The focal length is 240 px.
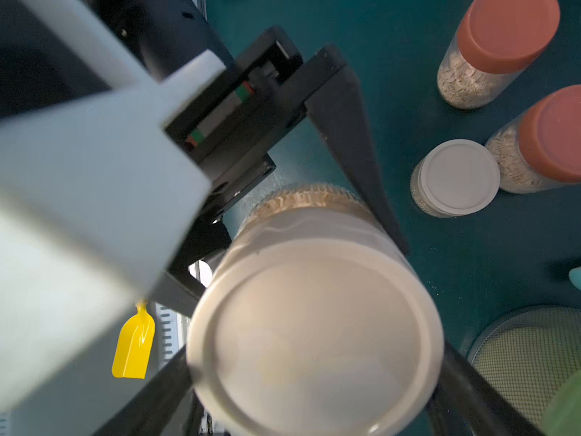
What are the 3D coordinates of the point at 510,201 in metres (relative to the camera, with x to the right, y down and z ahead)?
(0.290, -0.021, 0.301)

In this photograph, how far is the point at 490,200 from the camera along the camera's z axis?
246 mm

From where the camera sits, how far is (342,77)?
0.076 metres

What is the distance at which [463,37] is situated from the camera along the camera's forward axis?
23.0cm

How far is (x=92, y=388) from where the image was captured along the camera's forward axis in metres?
0.468

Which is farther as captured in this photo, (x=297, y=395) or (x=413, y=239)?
(x=413, y=239)

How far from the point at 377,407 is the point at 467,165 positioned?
26.9cm

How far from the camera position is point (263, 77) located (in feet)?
0.260

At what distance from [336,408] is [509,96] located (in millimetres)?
420

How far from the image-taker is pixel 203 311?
68mm

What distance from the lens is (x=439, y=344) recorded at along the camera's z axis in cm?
6.8

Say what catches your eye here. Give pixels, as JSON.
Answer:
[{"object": "lid", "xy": [317, 340]}, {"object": "held jar", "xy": [299, 223]}, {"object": "oatmeal", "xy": [299, 199]}]

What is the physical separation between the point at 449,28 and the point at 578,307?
0.384 meters

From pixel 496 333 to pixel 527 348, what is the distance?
4.5cm

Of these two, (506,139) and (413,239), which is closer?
(506,139)

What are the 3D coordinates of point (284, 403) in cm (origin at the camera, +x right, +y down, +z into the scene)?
(-0.1, 5.3, 7.8)

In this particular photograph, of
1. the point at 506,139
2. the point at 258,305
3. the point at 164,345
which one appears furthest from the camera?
the point at 164,345

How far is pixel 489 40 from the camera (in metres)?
0.218
